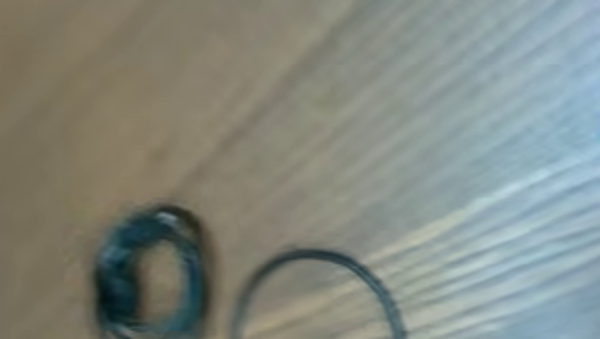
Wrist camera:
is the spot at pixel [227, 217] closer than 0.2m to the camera no
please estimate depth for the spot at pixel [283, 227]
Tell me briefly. The estimated depth of the spot at pixel [283, 227] from the camera is 0.373m.
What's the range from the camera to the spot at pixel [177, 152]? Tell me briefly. The camera sees the spot at pixel [177, 152] at a depth of 0.411m.
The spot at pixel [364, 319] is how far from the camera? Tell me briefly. The depth of the spot at pixel [364, 319] is 0.349m.
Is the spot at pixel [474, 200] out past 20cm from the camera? yes
